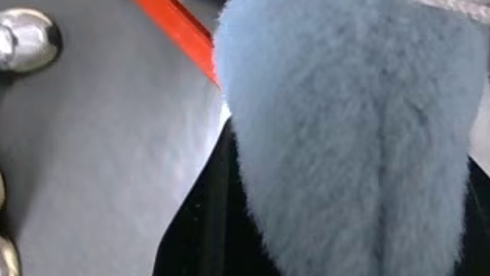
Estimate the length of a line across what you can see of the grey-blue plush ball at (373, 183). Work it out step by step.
Real span ≈ 2.5 cm
Edge pixels: (242, 182), (467, 185)
Apparent span = √((467 - 242)² + (185 - 182)²) = 225 px
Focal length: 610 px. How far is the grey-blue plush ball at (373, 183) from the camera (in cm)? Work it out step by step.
Depth = focal length · real span / apparent span = 610 · 2.5 / 225 = 6.8 cm
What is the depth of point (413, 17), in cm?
7.1
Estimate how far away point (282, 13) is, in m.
0.072
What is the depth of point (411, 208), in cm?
6.5
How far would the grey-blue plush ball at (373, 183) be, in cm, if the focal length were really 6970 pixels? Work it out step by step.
Depth = focal length · real span / apparent span = 6970 · 2.5 / 225 = 77.4 cm
